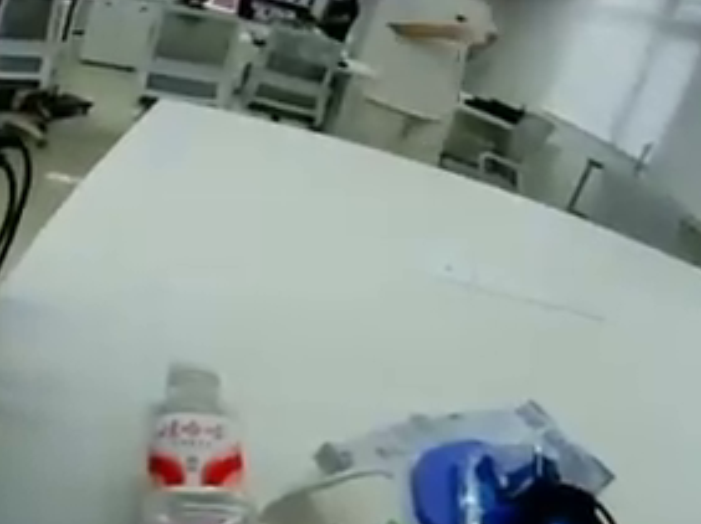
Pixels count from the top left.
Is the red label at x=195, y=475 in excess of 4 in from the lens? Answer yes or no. yes
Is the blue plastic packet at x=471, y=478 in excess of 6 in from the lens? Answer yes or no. yes
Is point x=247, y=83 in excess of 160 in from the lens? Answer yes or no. no
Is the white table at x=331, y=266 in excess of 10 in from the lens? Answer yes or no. yes
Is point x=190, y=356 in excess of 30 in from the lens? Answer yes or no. no
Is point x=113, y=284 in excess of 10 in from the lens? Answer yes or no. yes
